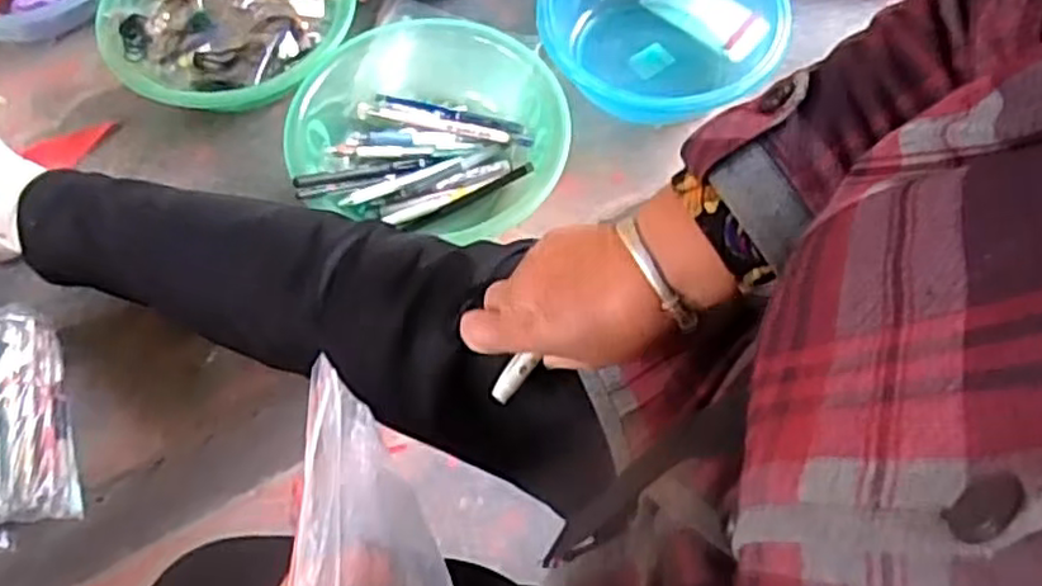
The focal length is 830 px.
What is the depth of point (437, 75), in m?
0.718
